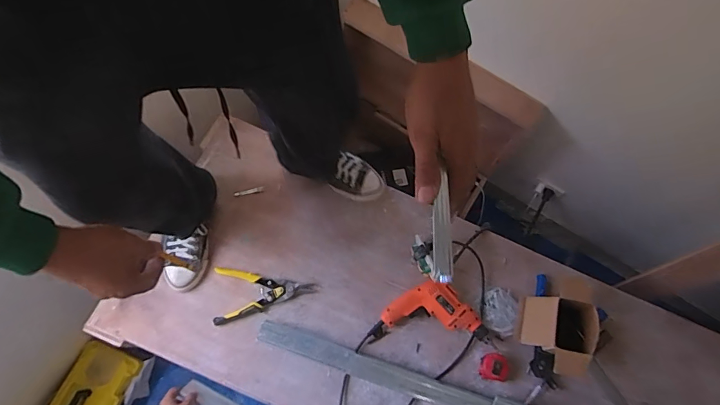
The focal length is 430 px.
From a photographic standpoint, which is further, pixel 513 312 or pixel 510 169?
pixel 510 169

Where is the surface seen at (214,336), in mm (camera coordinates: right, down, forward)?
(-338, 313, 1018)

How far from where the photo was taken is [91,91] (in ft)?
1.748

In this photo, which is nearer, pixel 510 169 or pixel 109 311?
pixel 109 311

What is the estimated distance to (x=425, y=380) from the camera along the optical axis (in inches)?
38.68

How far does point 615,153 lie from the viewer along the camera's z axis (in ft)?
4.307

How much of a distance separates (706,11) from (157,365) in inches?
75.44

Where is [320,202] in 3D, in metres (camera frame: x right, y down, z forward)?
(-0.100, 0.002, 1.129)

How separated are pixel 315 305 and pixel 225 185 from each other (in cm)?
38.5

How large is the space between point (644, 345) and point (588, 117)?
0.737 m

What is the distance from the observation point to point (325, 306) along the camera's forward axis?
105.5 cm

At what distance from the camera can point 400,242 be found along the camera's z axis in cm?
109.2

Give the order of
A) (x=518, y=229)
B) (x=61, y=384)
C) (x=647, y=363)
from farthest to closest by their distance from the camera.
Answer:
1. (x=518, y=229)
2. (x=61, y=384)
3. (x=647, y=363)

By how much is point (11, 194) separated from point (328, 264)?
749 mm

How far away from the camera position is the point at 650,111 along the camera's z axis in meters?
1.157

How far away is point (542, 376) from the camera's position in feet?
3.209

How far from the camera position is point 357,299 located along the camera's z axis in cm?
105.2

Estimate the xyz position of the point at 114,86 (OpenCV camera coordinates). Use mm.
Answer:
(-298, -141, 545)

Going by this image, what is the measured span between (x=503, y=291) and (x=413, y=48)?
0.787 m

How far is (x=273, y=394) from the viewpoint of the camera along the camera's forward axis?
0.973 meters

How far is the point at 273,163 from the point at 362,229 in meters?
0.287

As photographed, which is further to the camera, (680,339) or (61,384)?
(61,384)

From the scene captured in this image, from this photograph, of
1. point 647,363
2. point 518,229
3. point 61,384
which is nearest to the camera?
point 647,363
